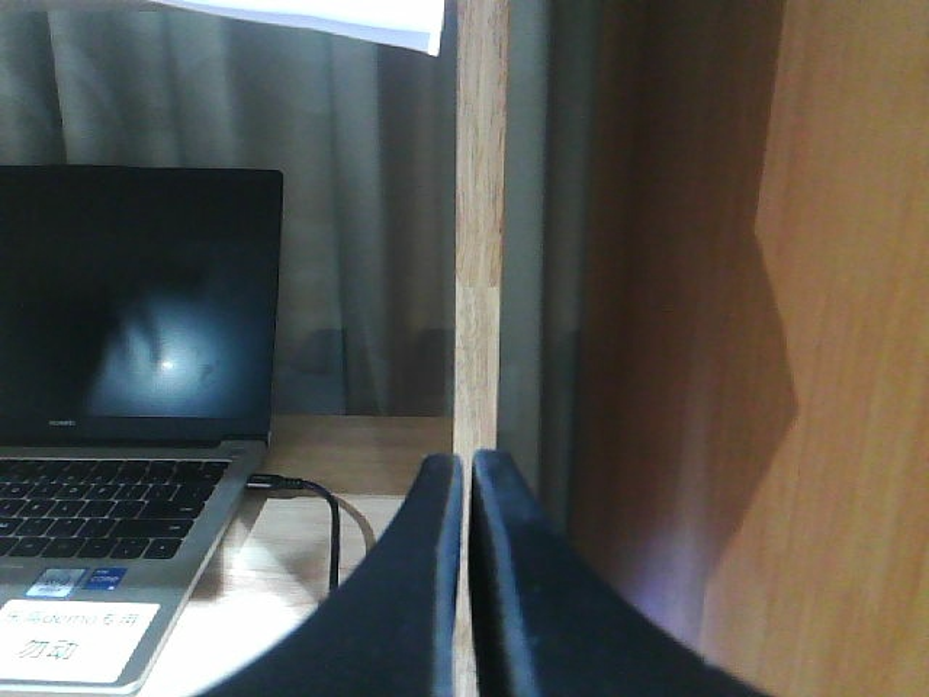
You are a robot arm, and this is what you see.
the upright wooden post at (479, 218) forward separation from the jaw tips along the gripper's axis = 6.6 in
